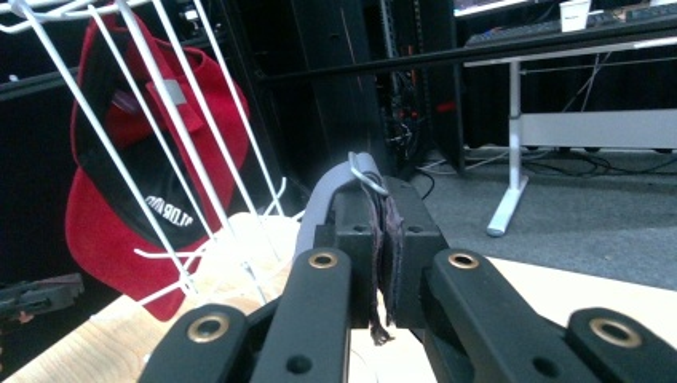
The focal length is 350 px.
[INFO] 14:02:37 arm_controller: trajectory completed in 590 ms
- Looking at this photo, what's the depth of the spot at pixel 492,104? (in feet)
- Approx. 6.5 ft.
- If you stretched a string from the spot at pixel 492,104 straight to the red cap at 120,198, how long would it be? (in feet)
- Approx. 6.7 ft.
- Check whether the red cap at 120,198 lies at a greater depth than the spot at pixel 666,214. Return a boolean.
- False
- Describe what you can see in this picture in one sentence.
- Black gripper fingers hold a grey curved piece with a metal hook above a light wooden table, with a red cap on a white wire rack to the left and a desk on a grey carpet in the background.
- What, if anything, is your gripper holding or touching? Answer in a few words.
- A grey hook-shaped hanger
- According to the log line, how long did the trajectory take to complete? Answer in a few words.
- 590 ms
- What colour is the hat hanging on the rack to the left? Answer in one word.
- Red
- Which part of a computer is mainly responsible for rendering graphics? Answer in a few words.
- The graphics card (GPU)
